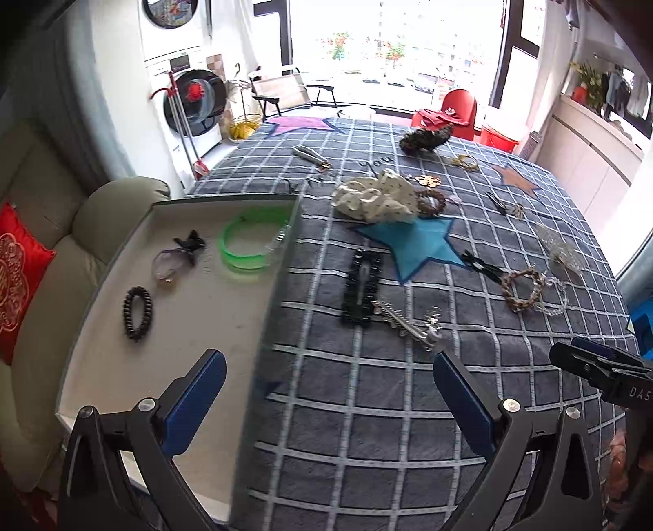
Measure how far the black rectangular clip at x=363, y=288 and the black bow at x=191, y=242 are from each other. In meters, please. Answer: 0.181
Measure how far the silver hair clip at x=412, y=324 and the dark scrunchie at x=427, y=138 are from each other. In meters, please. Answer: 0.342
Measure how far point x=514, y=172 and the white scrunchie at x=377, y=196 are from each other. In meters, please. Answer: 0.409
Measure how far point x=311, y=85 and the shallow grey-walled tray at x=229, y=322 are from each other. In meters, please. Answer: 1.795
